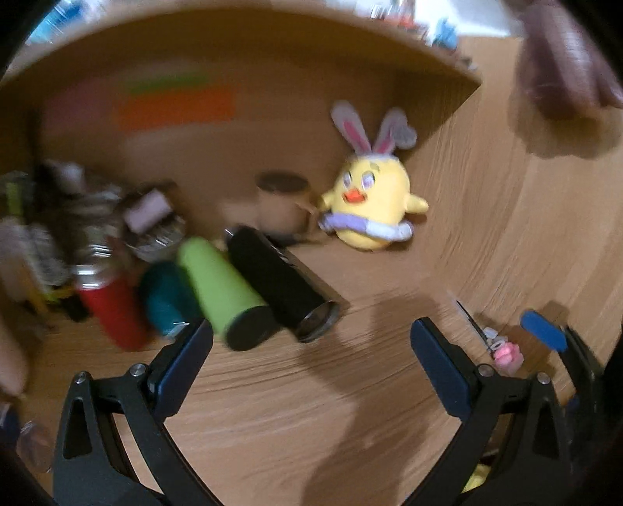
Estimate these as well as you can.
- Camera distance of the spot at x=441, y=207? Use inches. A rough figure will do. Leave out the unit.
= 14
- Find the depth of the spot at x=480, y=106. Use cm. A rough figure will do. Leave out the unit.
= 24
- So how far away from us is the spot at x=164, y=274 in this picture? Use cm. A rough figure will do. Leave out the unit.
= 24
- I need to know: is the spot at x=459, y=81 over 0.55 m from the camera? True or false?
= False
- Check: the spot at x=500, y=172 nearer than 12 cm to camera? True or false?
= False
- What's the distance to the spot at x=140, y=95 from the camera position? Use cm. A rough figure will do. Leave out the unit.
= 25
